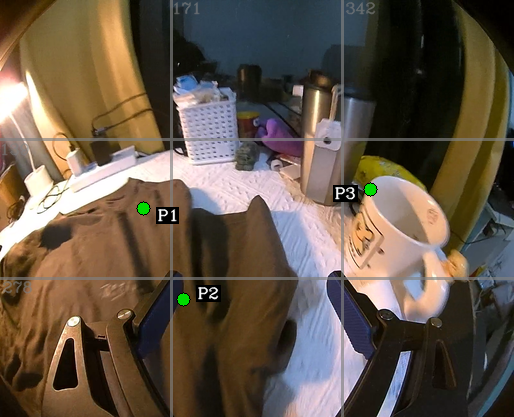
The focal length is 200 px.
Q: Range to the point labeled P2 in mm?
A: Maybe 159 mm.
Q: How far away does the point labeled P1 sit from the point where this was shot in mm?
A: Roughly 253 mm.
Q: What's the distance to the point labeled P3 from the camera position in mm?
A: About 160 mm.
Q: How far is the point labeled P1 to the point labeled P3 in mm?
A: 281 mm
